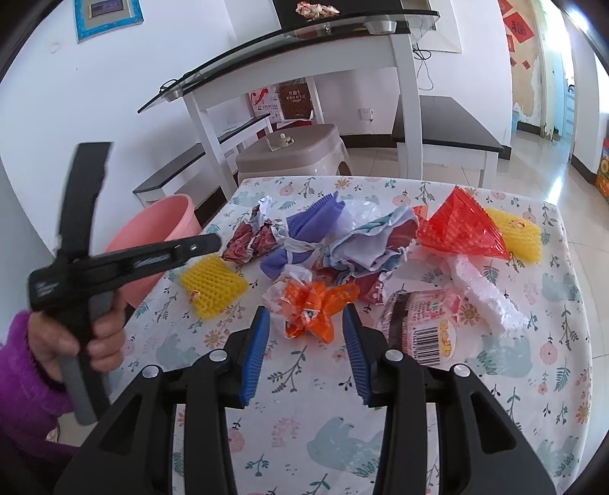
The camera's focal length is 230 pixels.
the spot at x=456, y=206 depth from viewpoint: 15 centimetres
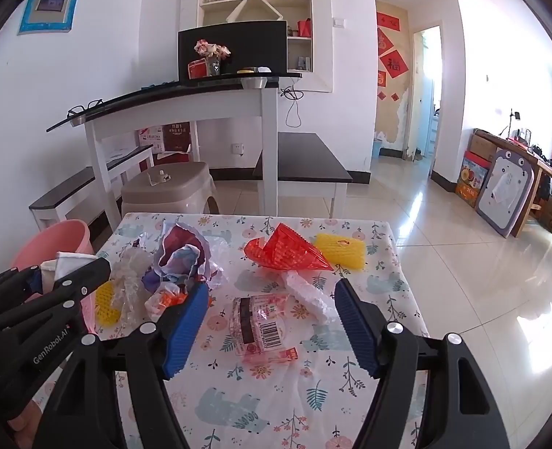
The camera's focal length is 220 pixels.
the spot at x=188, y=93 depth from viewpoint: 48 centimetres
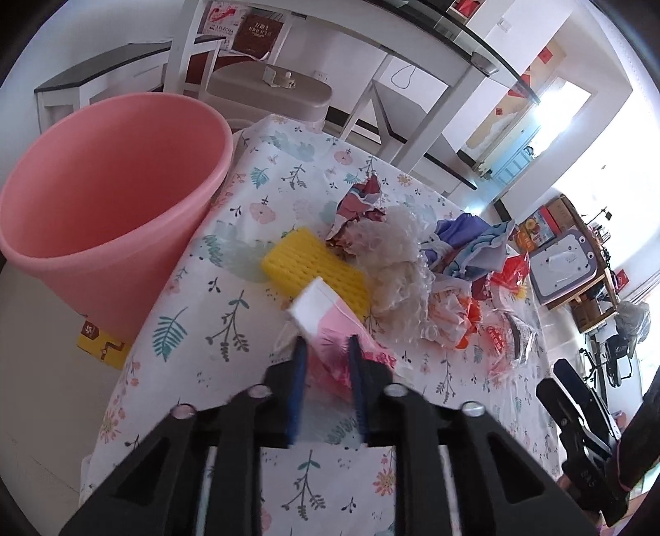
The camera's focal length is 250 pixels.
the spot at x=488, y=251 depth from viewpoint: 17 centimetres
